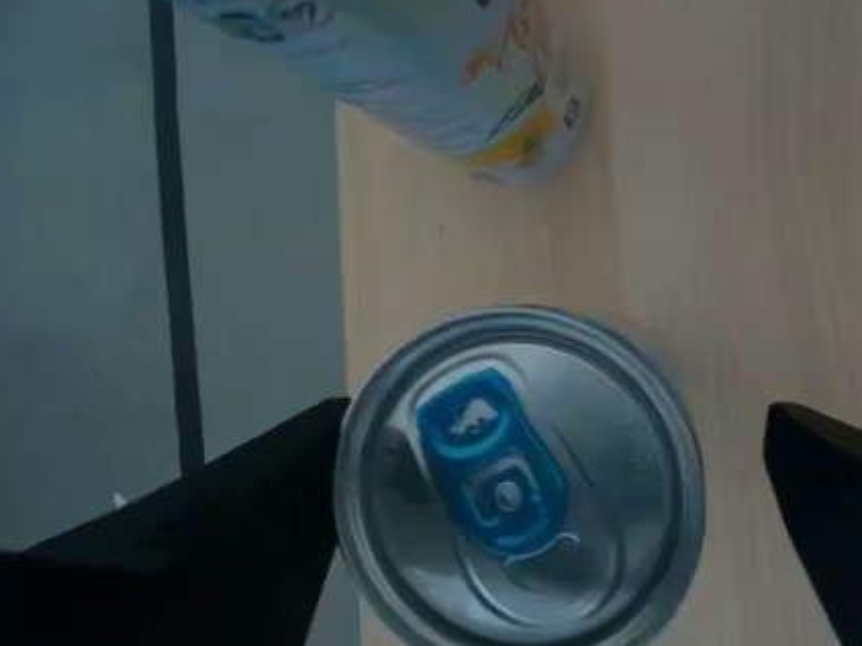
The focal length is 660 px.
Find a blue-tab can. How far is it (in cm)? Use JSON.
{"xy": [521, 489], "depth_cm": 9.1}
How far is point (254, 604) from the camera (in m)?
0.07
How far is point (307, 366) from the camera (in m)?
1.42
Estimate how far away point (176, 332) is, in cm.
153.5
